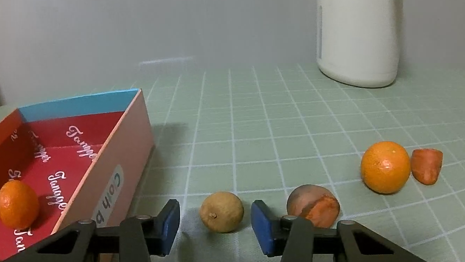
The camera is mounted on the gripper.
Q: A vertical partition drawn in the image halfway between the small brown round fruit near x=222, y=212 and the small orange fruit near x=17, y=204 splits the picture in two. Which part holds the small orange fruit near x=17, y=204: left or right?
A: Left
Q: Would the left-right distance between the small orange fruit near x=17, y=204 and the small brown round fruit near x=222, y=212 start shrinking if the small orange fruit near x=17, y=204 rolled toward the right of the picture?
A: Yes
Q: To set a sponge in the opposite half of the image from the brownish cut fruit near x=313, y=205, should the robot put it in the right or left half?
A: Left
